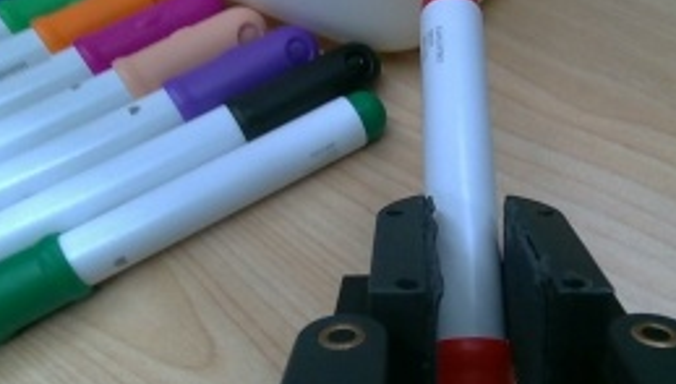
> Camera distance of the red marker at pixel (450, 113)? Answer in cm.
11.5cm
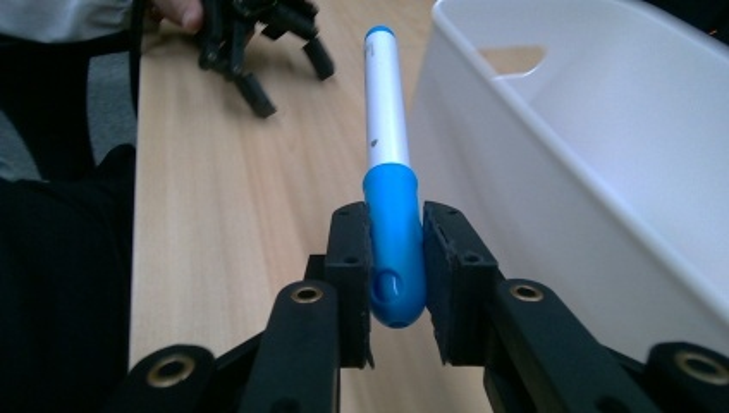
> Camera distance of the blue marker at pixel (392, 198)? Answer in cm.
10.3cm
